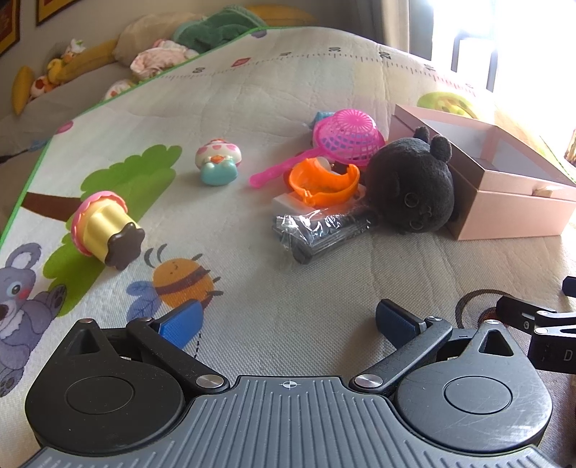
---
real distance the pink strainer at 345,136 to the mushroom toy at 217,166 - 12.9 centimeters
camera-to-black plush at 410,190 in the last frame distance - 16.6 centimeters
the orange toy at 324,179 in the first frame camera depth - 21.4 centimeters
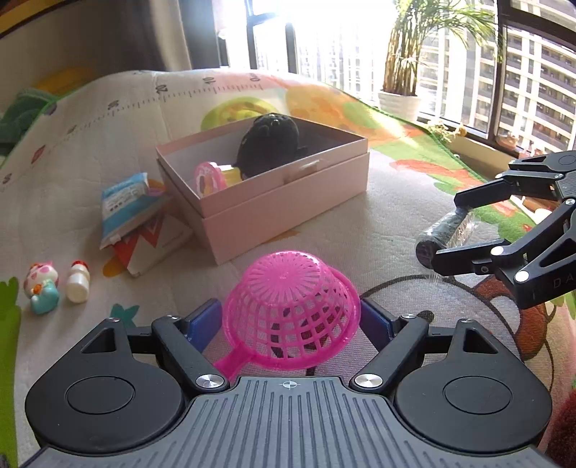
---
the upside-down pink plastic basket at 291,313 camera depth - 12.4 centimeters
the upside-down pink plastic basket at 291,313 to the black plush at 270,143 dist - 23.1 centimeters
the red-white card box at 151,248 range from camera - 25.1 centimeters
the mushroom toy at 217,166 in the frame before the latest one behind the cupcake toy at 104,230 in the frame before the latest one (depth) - 9.6 centimeters
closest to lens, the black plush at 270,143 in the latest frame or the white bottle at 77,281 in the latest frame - the white bottle
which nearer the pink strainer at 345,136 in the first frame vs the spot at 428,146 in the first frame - the spot at 428,146 in the first frame
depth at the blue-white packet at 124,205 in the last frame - 26.0 centimeters
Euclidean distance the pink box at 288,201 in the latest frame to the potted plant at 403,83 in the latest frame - 165.6 centimeters
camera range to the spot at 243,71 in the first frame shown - 42.7 centimeters
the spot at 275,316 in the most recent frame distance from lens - 12.6 centimeters
